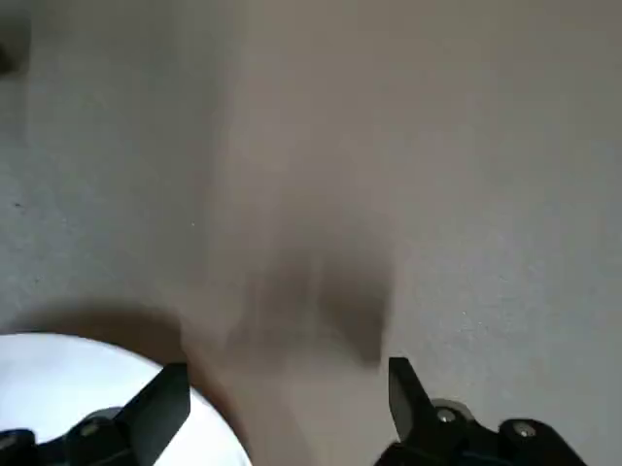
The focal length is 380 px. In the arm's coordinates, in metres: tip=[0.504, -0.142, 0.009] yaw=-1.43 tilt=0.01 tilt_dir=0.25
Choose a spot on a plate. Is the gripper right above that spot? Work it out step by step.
Plate: pixel (69, 388)
Going straight down, the gripper lands at: (292, 358)
Offset right in the image: about -0.093 m
Offset up in the image: about -0.010 m
Image right, in the arm's axes = (cos(yaw), sin(yaw)) = (cos(-1.43), sin(-1.43)) = (0.140, -0.990)
Image up, in the arm's axes = (-sin(yaw), cos(yaw)) = (0.990, 0.140)
Move = offset right * image right + offset up * image up = -0.093 * (0.140, -0.990) + (-0.010) * (0.990, 0.140) = (-0.023, 0.091) m
New position = tip + move = (0.504, -0.142) + (-0.023, 0.091) = (0.481, -0.051) m
Length of the move = sqrt((-0.023)^2 + 0.091^2) = 0.094 m
Lined up (within 0.02 m)? 0.094 >= 0.02, so no
